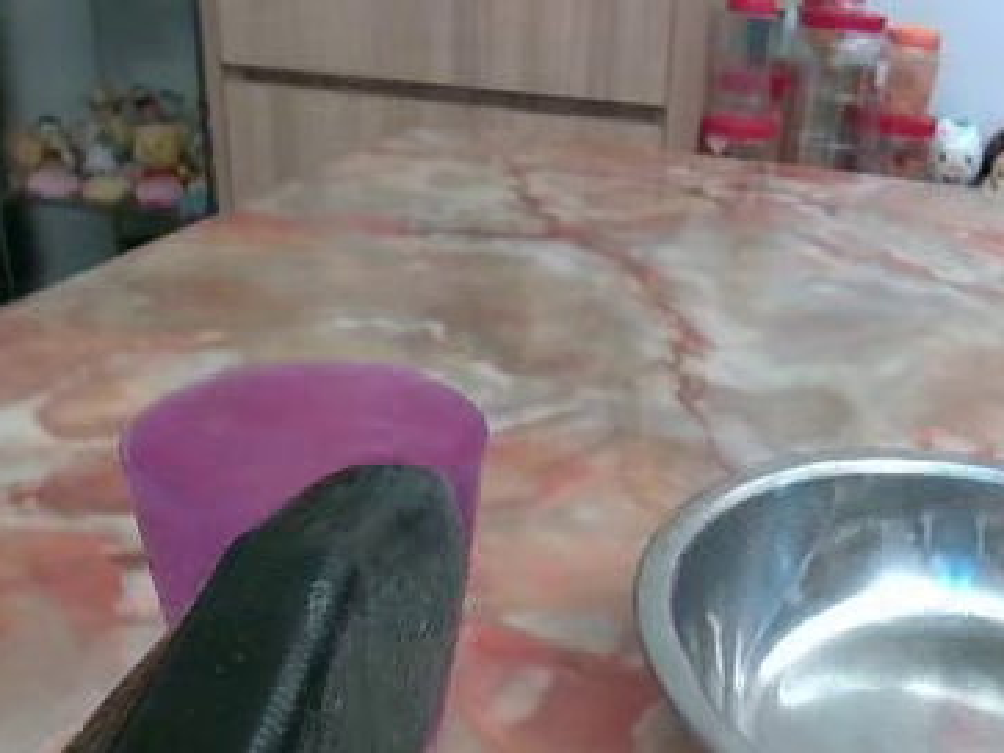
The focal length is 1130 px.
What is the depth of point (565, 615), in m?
0.327
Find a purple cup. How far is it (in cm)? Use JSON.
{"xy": [230, 447], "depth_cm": 25.2}
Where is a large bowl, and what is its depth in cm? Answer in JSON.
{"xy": [839, 621], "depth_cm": 31.2}
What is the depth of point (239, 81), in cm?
136.0
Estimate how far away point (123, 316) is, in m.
0.526
